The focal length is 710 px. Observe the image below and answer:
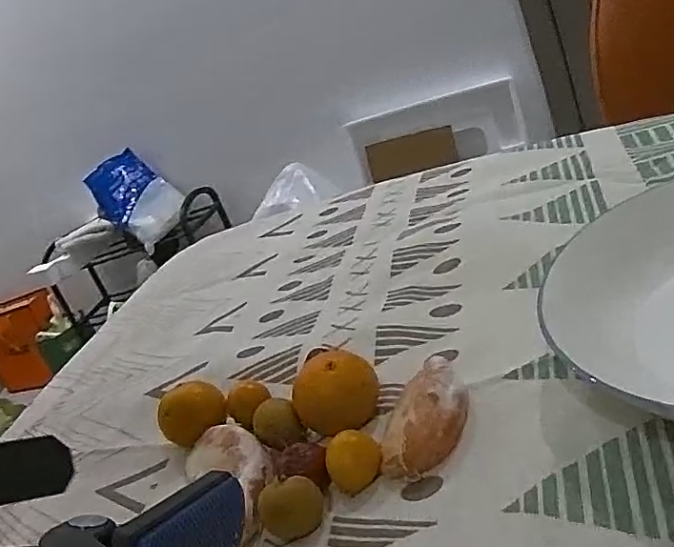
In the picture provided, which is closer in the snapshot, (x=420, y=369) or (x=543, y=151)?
(x=420, y=369)

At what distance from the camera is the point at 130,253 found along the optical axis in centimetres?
216.0

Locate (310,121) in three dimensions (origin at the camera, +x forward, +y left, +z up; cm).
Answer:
(194.9, 8.1, 42.0)

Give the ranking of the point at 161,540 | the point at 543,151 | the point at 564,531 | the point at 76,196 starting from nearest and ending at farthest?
the point at 161,540
the point at 564,531
the point at 543,151
the point at 76,196

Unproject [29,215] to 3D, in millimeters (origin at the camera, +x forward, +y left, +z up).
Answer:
(2387, 1114, 212)

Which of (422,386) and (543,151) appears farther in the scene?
(543,151)

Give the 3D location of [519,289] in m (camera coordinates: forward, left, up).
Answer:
(0.391, -0.102, -0.009)

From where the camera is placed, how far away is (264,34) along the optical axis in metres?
1.87

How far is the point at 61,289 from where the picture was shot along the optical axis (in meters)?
2.28

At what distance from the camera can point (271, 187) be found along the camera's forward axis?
1891 mm

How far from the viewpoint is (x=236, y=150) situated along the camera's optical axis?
2.05 metres

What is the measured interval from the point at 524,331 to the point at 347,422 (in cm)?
10.2

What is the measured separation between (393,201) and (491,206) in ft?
0.40

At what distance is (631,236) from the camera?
0.34 m

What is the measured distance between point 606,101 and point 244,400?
536 millimetres

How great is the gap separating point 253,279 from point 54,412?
0.19m

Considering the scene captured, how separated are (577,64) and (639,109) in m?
1.05

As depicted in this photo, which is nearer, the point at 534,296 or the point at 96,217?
the point at 534,296

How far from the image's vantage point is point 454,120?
1.80 metres

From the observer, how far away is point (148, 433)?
1.347 feet

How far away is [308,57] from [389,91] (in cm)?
24.0

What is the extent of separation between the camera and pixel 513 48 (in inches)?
66.82

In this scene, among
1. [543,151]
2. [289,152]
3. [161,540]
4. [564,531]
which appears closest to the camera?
[161,540]
